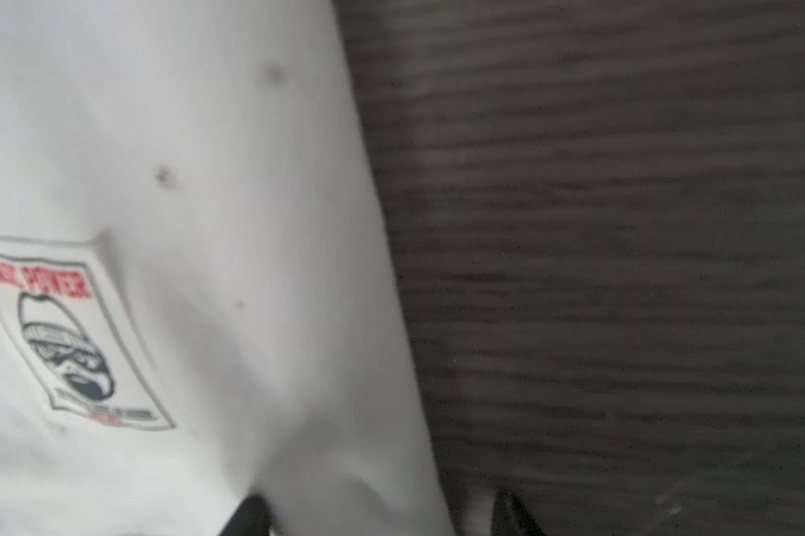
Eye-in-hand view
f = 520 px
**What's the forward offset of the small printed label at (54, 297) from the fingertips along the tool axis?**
Close to 8 mm.

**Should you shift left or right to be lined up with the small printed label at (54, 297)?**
Going by the photo, left.

